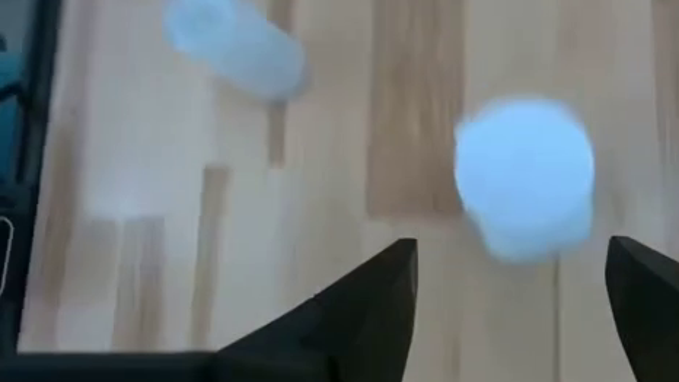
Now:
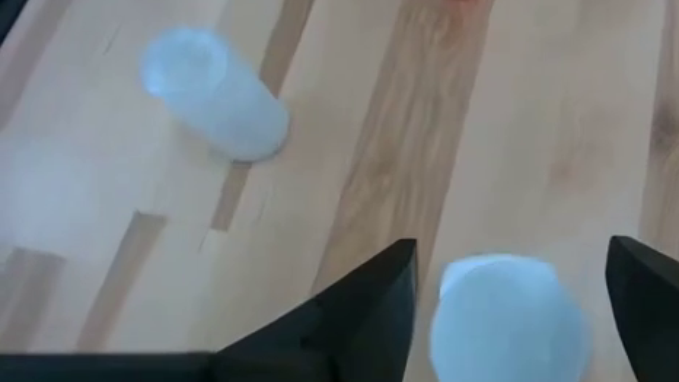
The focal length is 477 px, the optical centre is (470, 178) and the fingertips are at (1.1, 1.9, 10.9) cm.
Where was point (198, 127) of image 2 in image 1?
[227, 77]
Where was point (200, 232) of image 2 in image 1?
[260, 178]
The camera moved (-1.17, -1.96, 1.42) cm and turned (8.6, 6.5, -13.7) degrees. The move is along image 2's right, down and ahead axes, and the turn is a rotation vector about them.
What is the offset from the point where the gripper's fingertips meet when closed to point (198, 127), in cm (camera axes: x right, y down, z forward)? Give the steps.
Same point in image 1: (227, 77)
Lens distortion: small
With the camera's turn undone = (227, 77) rotated by (-8.6, -6.5, 13.7) degrees = (188, 83)
Shift in y = 83 - 127 = -44 px
Pixels from centre = 83 - 178 = -95 px
Depth = (focal length × move down - pixels from centre × move ahead) / shift = (477 × (-1.96) - (-95) × 1.42) / (-44) = (-934.92 - (-134.9)) / (-44) = -800.02 / (-44) = 18.2 cm
Right of the camera = (x - centre x) × depth / focal length = (198 - 470) × 18.2 / 477 = -10.4 cm
Down from the camera = (y - centre y) × depth / focal length = (127 - 178) × 18.2 / 477 = -1.9 cm
From the fingertips = (right, down, depth) - fingertips = (-10.4, -1.9, 18.2) - (1.1, 1.9, 10.9) = (-11.5, -3.8, 7.3) cm
Between the fingers? no
